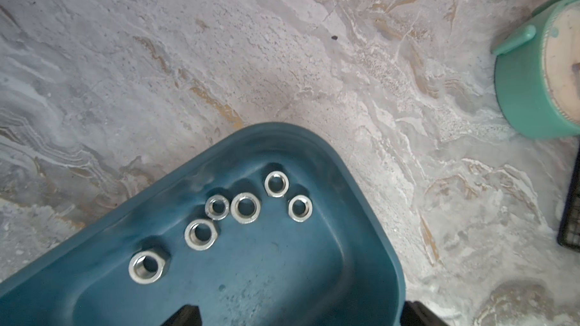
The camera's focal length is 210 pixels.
Operator: In which lateral direction, left or right, does the green clock sit relative to the gripper?
Robot: right
Operator: Lateral offset, tool tip to the blue box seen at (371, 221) in cm? Digits only. Count left as positive.
Robot: -4.6
Operator: If the gripper moves 2 centimeters in the direction it points, is it still short of the blue box, or not? (Y/N)
Robot: Y
